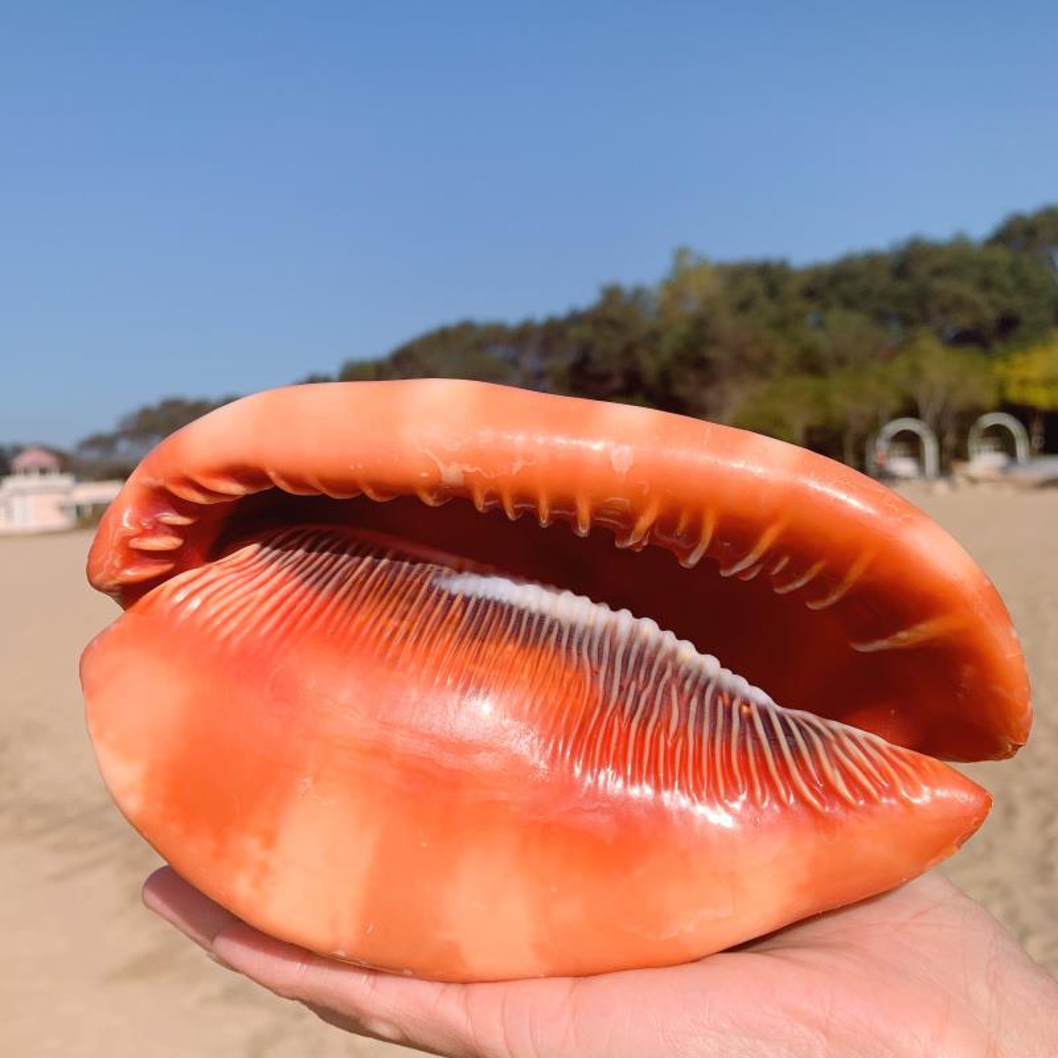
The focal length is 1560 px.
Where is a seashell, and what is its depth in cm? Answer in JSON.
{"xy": [532, 677], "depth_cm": 27.2}
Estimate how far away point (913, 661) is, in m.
0.269
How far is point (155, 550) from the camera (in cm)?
28.2
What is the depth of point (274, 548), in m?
0.289
